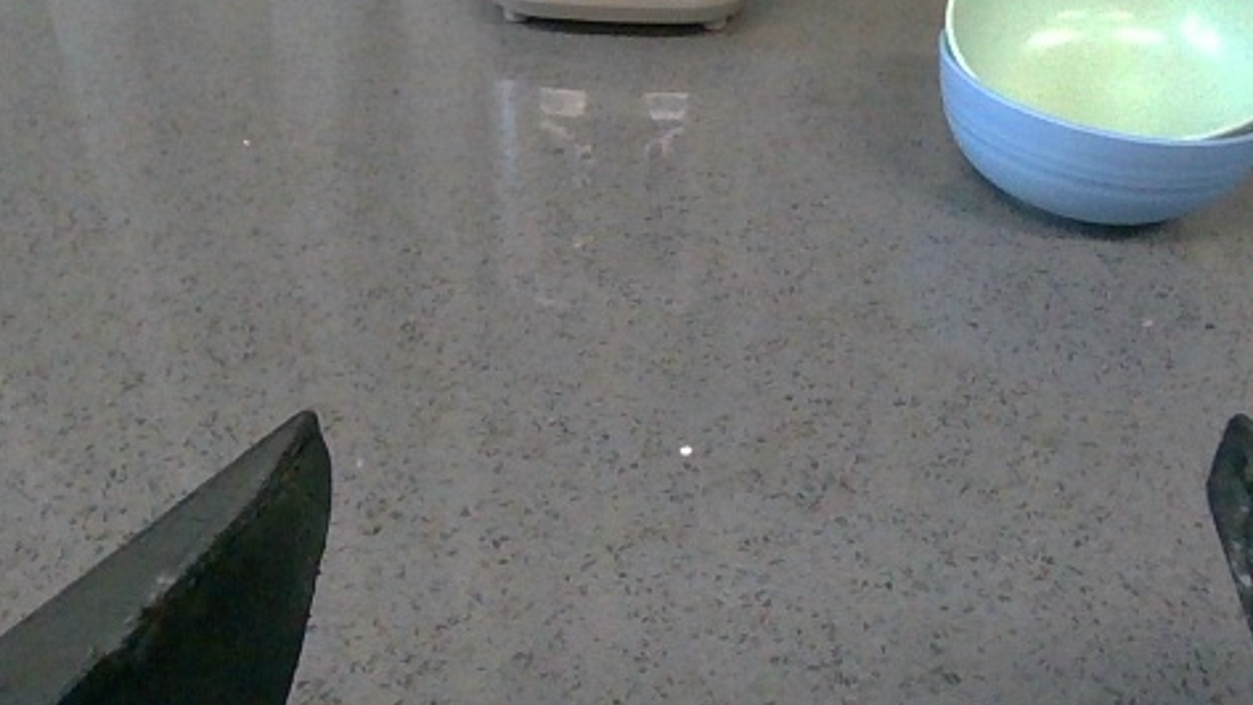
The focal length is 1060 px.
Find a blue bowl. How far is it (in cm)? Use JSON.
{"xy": [1066, 168], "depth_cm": 37.9}
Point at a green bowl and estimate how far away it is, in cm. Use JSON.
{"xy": [1135, 22], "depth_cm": 45.3}
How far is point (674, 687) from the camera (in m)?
0.242
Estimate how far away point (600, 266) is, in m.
0.384
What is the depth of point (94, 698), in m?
0.065
